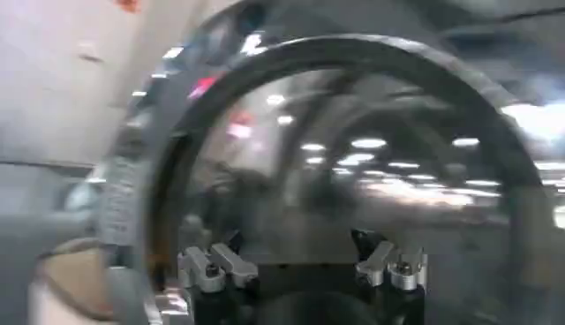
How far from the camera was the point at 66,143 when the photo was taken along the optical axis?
290.3 centimetres

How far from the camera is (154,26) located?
4.513 ft

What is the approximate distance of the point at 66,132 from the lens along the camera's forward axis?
9.455 ft

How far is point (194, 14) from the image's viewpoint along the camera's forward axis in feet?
4.88

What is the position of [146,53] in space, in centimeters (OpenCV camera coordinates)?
(-67.3, -55.5, 140.4)

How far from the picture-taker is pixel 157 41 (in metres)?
1.42

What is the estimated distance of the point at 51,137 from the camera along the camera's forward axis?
281.5 centimetres

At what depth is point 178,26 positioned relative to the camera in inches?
57.43

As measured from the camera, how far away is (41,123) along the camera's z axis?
8.998 ft

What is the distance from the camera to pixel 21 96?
260.1cm
